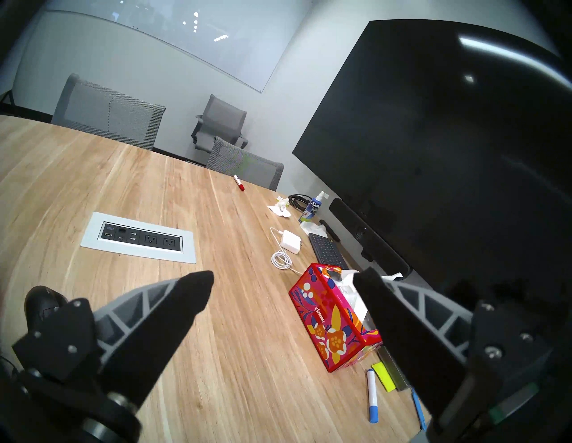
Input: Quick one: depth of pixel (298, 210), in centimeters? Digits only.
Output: 121.2
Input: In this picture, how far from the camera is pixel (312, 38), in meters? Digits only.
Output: 1.855
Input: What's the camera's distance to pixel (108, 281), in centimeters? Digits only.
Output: 35.1
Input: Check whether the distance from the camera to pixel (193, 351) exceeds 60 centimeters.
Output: no
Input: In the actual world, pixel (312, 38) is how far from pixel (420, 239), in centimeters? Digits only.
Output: 210.4
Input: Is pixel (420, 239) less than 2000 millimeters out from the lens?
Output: yes
